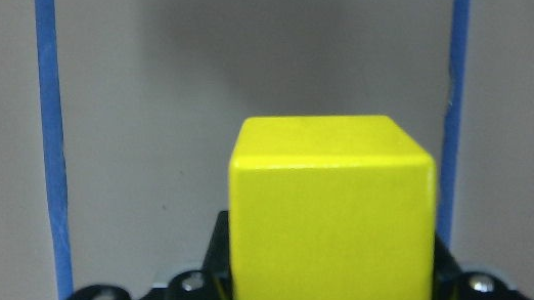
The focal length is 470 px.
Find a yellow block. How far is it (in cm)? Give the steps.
Pixel: (331, 215)
Endpoints: (230, 223), (434, 223)
Span in pixels = 434 − 230 = 204 px
Physical span ≈ 4.8 cm
Distance = focal length × physical span ÷ span in pixels = 470 × 4.8 ÷ 204 = 11.1 cm
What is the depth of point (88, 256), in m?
0.30
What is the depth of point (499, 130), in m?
0.30
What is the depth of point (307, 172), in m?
0.11
